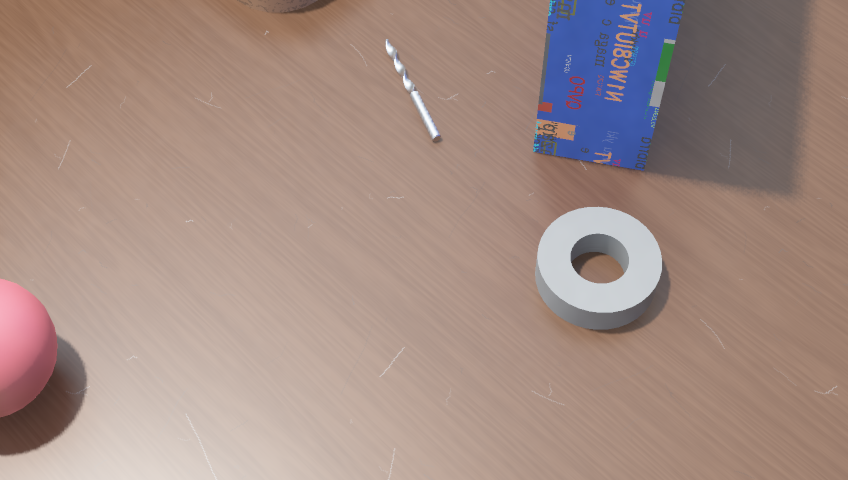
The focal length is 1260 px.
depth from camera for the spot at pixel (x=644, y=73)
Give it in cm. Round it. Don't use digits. Sixty-seven centimetres.
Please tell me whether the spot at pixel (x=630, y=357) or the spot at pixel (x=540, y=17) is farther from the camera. The spot at pixel (x=540, y=17).
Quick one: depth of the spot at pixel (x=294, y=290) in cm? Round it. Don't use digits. Seventy centimetres.
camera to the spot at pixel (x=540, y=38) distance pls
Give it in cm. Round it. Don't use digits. Eighty centimetres.
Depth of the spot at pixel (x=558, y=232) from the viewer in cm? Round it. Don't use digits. Sixty-nine centimetres.
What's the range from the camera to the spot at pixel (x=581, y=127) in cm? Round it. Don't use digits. Seventy-two centimetres.
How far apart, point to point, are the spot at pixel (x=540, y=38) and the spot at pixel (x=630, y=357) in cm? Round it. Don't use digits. Twenty-three centimetres.
